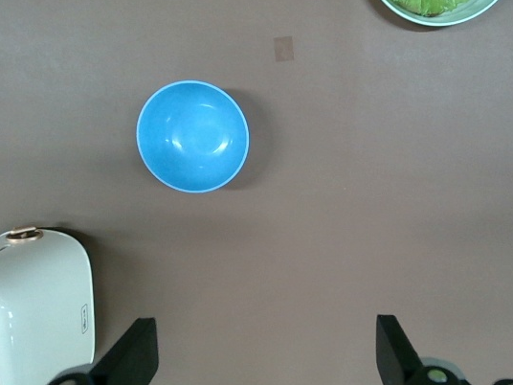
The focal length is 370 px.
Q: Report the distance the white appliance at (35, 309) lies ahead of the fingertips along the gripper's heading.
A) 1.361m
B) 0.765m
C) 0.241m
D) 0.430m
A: C
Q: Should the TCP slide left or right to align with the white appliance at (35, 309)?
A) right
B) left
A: B
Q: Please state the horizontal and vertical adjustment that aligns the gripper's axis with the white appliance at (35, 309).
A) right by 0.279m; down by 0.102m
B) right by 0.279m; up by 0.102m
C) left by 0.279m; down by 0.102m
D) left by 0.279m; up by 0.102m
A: C
